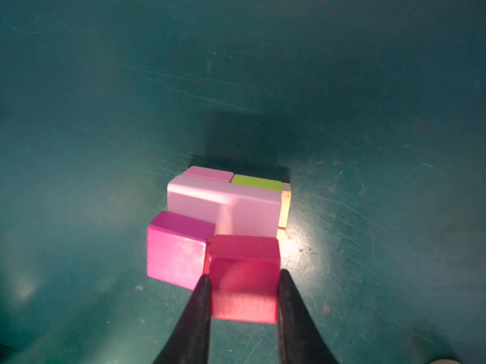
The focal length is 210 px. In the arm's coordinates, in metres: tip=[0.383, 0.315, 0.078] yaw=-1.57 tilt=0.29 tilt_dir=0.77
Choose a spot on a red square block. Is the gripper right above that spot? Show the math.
Red square block: at (244, 283)
Where the gripper would land: (233, 284)
Offset right in the image ≈ 0.006 m
Offset up in the image ≈ 0.008 m
Image right, in the arm's axes = (cos(yaw), sin(yaw)) = (cos(-1.57), sin(-1.57)) = (0.001, -1.000)
Image up, in the arm's axes = (-sin(yaw), cos(yaw)) = (1.000, 0.001)
Move = offset right × image right + offset up × image up = 0.006 × (0.001, -1.000) + 0.008 × (1.000, 0.001) = (0.008, -0.006) m
Goal = tip + move = (0.383, 0.315) + (0.008, -0.006) = (0.391, 0.309) m
Length of the move = √(0.008² + (-0.006)²) = 0.010 m
Lined up (within 0.02 m)? 0.010 < 0.02, so yes
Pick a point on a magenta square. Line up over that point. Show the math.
Magenta square: at (178, 249)
Where the gripper would land: (233, 284)
Offset right in the image ≈ -0.028 m
Offset up in the image ≈ 0.012 m
Image right, in the arm's axes = (cos(yaw), sin(yaw)) = (cos(-1.57), sin(-1.57)) = (0.001, -1.000)
Image up, in the arm's axes = (-sin(yaw), cos(yaw)) = (1.000, 0.001)
Move = offset right × image right + offset up × image up = -0.028 × (0.001, -1.000) + 0.012 × (1.000, 0.001) = (0.012, 0.028) m
Goal = tip + move = (0.383, 0.315) + (0.012, 0.028) = (0.395, 0.343) m
Length of the move = √(0.012² + 0.028²) = 0.030 m
Lined up already (within 0.02 m)? 0.030 ≥ 0.02, so no
